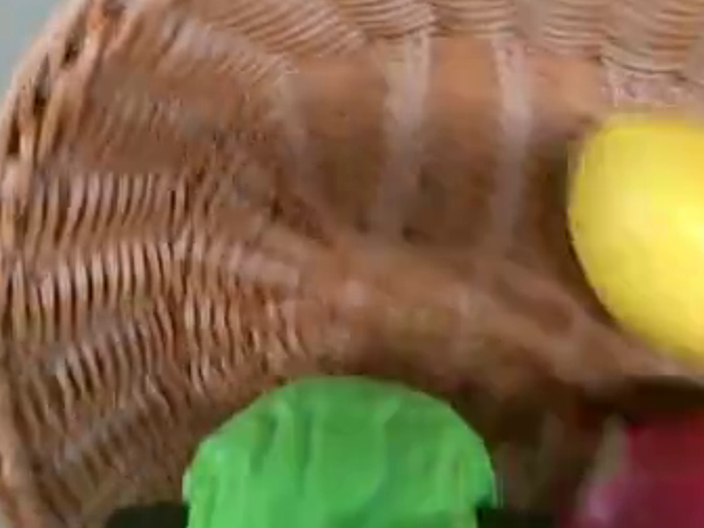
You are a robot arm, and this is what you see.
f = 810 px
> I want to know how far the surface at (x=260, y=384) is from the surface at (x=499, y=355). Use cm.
7.6
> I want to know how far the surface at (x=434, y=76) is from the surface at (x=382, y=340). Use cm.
8.1
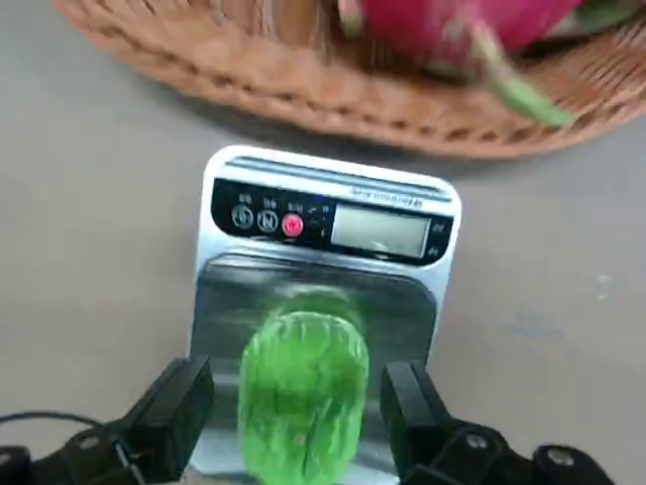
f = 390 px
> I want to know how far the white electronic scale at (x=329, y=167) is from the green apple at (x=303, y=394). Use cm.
12.5
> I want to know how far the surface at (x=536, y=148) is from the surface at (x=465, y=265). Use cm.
9.2
